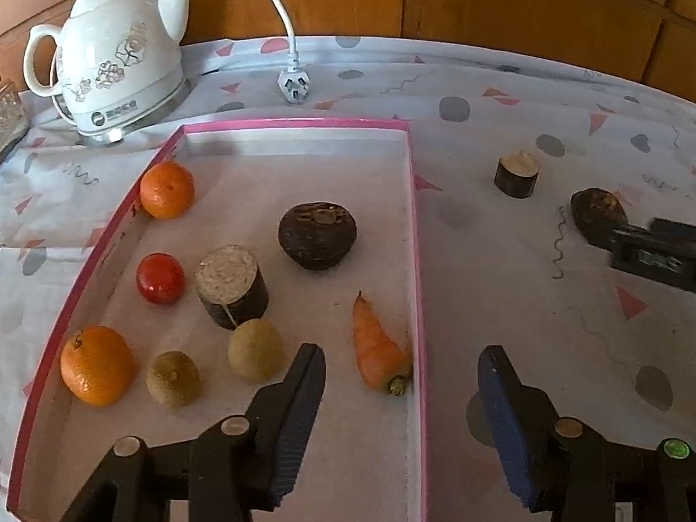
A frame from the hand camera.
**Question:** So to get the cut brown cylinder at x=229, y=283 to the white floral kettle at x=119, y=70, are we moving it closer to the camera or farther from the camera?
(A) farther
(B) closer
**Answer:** (A)

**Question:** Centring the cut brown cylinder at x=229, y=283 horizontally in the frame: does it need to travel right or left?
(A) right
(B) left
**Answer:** (A)

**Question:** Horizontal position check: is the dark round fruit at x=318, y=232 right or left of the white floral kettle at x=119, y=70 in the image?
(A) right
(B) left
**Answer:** (A)

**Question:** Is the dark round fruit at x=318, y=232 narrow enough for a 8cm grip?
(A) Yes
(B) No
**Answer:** (A)

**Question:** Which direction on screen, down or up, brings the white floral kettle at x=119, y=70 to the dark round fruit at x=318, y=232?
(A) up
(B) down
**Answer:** (B)

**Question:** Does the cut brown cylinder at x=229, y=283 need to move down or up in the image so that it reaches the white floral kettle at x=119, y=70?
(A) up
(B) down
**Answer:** (A)

